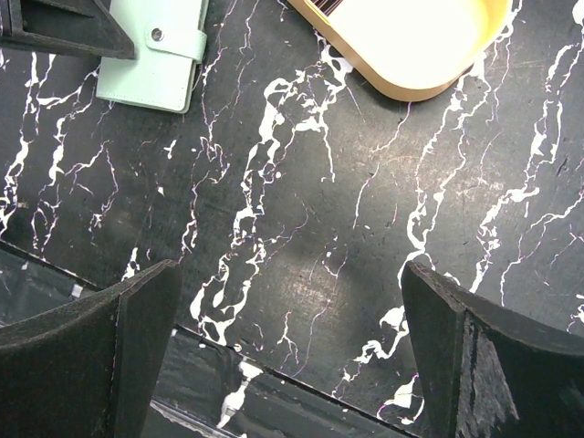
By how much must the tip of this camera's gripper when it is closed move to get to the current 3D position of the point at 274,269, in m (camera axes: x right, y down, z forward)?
(-0.013, 0.021, 0.165)

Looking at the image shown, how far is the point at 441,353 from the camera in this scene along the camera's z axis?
105mm

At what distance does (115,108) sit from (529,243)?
0.34m

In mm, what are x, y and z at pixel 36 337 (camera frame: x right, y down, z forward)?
(-50, 23, 78)

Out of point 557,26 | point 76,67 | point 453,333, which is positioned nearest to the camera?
point 453,333

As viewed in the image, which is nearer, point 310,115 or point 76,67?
point 310,115

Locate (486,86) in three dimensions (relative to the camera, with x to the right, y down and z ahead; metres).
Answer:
(0.143, -0.098, 0.284)

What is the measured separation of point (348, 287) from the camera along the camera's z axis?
0.30 meters

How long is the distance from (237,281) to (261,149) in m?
0.11

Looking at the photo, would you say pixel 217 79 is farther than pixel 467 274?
Yes

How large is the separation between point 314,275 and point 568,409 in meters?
0.26

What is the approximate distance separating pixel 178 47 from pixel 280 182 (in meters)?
0.13

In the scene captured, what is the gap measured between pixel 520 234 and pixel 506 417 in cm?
24.9

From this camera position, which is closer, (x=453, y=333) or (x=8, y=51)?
(x=453, y=333)

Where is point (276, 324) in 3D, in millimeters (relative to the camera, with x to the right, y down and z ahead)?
(-12, 84, 315)

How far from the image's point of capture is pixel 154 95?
0.31m

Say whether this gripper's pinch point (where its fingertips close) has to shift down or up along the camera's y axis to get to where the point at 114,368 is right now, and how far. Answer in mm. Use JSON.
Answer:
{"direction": "down", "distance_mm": 18}

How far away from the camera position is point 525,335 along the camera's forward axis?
0.07 meters

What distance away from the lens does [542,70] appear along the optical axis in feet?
0.91

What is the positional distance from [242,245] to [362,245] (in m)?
0.10

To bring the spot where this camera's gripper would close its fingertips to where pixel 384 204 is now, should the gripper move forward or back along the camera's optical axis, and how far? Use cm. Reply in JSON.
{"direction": "forward", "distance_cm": 14.9}

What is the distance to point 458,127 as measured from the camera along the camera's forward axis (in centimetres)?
28.8

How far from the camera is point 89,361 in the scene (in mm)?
88

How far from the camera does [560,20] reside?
274 millimetres

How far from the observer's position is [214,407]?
0.33 metres

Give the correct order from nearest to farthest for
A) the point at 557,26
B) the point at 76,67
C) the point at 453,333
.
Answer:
the point at 453,333 → the point at 557,26 → the point at 76,67

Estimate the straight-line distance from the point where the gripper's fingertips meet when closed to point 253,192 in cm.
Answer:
17.4
